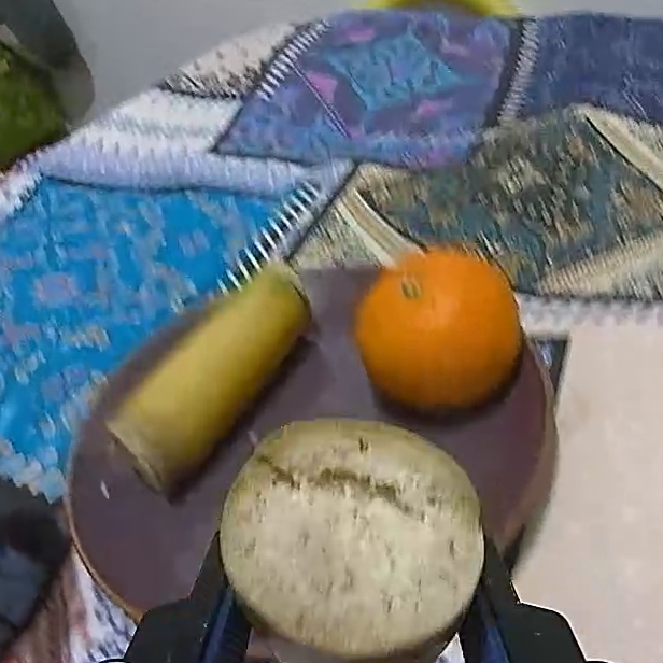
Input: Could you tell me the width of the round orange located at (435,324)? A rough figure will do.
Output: about 0.06 m
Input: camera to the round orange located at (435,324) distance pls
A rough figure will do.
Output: about 0.24 m
